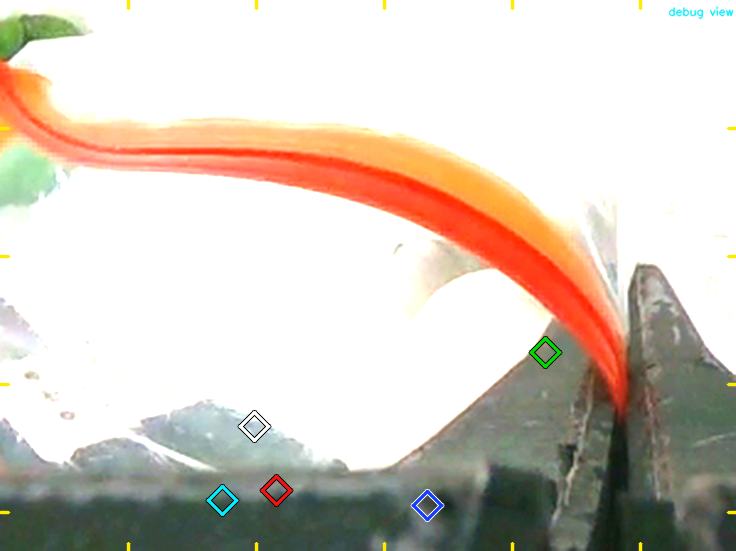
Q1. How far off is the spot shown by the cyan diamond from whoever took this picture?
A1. 38 mm.

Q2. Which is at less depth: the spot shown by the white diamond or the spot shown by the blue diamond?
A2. the spot shown by the blue diamond

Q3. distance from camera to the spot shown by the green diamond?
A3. Approximately 108 mm.

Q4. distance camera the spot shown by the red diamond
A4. Roughly 38 mm.

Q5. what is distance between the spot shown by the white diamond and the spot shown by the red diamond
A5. About 485 mm apart.

